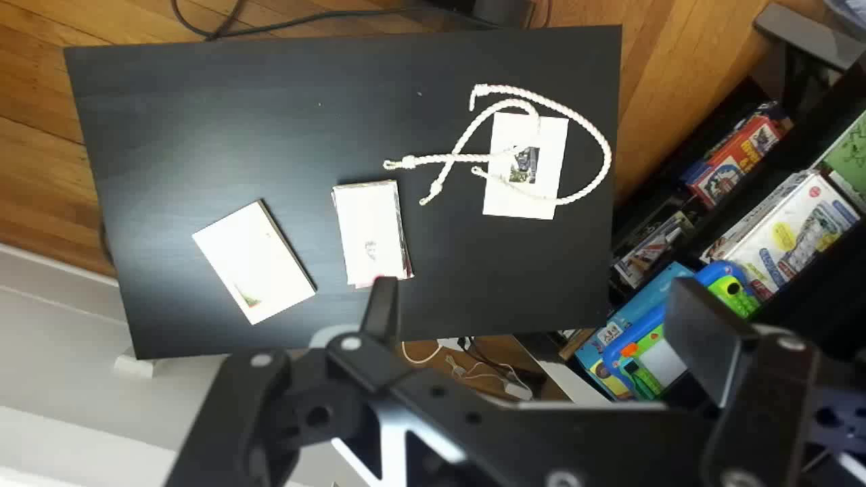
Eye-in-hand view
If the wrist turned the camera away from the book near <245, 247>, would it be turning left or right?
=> right
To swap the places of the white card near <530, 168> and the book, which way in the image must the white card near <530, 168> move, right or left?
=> left
